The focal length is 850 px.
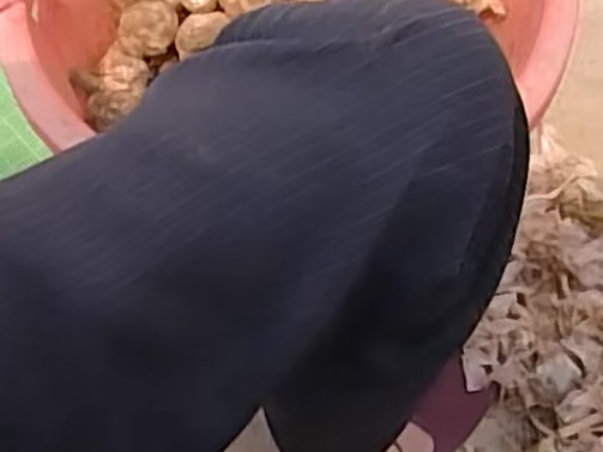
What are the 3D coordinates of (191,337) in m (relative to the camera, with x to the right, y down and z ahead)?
(-0.040, 0.041, 0.313)

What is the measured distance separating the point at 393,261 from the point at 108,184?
0.355 feet

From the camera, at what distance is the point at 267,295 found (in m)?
0.311

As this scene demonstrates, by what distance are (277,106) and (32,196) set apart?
0.098 m

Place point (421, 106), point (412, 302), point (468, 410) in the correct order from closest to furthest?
point (421, 106) → point (412, 302) → point (468, 410)

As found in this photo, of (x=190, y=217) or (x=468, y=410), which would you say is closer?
(x=190, y=217)

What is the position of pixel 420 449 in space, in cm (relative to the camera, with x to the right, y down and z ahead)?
(9.4, 17.7, 67.4)

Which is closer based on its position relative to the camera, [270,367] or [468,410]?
[270,367]

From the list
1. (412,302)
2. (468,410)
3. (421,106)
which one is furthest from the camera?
(468,410)

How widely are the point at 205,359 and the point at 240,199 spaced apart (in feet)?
0.201

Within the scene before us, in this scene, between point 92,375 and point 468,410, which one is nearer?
point 92,375

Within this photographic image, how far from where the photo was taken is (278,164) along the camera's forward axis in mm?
304

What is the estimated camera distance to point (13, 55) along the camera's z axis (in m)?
0.525

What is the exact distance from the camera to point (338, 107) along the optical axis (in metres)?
0.303

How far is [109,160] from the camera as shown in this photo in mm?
317

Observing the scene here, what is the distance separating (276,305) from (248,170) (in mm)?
50

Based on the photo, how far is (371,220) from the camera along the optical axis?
0.994 feet

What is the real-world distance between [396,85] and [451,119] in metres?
0.023

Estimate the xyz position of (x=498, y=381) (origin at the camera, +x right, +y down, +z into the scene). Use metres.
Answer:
(0.166, 0.132, 0.718)

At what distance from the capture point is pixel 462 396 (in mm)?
717

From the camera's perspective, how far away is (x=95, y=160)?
0.320m

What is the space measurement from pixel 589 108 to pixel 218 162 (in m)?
0.672

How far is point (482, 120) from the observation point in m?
0.310
